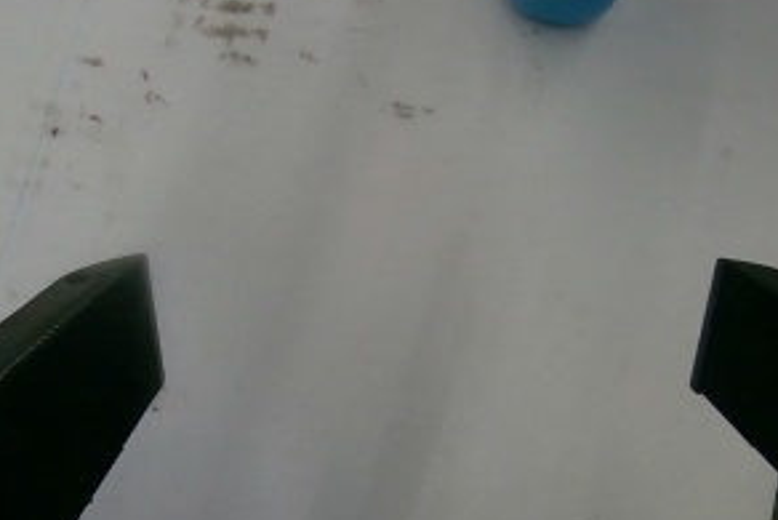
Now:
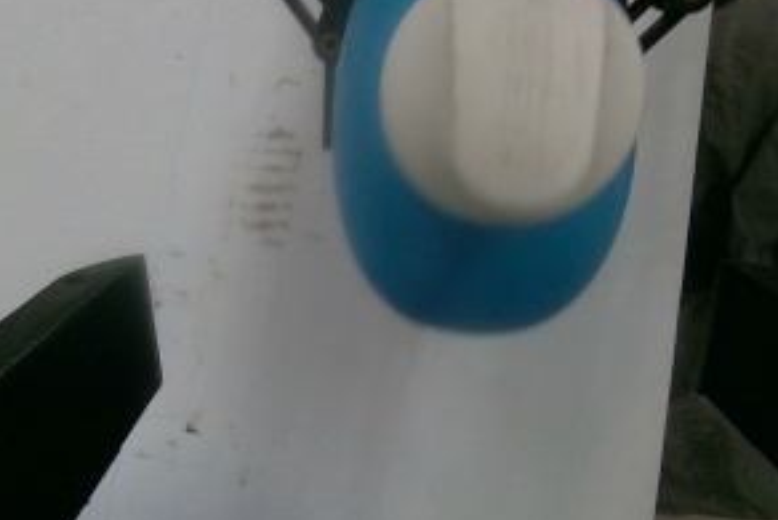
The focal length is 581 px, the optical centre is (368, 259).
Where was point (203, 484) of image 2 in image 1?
hidden
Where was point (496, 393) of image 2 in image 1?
[555, 305]
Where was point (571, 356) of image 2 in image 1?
[669, 260]
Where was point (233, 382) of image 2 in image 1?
[158, 256]
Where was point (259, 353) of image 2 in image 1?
[204, 216]
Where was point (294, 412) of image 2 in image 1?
[247, 307]
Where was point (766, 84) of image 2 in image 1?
out of view
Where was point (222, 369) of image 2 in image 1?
[144, 235]
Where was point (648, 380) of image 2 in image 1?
out of view
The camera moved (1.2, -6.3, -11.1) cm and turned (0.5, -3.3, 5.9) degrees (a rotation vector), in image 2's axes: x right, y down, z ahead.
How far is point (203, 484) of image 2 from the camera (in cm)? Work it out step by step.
In image 1: hidden, so can't triangulate
Depth by eye ≈ 32.9 cm
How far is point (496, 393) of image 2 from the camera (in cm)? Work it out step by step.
In image 1: (555, 305)
Lens distortion: small
Without the rotation = (555, 305) rotated by (-0.5, 3.3, -5.9) degrees = (597, 289)
Parallax in y = 289 - 393 = -104 px
Pixels from centre = 289 - 259 = 30 px
Depth = (focal length * move down - pixels from centre * move ahead) / parallax = (581 * (-6.3) - 30 * (-11.1)) / (-104) = (-3660.3 - (-333)) / (-104) = -3327.3 / (-104) = 32.0 cm
